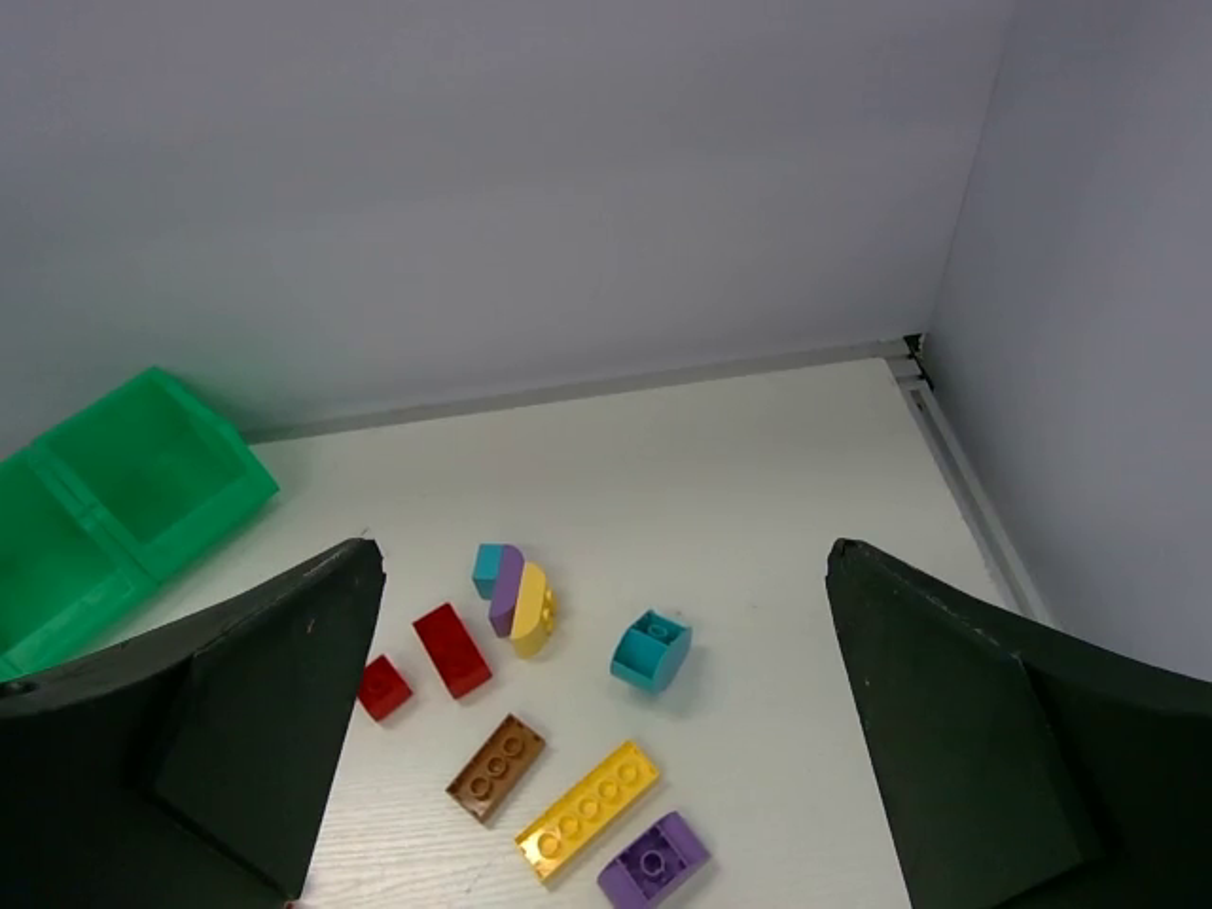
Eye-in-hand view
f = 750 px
how far away is the purple brick at (512, 557) from the red lego at (444, 635)
(in metres)
~0.07 meters
How wide is the brown lego at (512, 748) from the gripper's point of view in metres?
~0.03 meters
Depth estimate for the brown lego at (512, 748), please. (in metres)
~0.50 meters
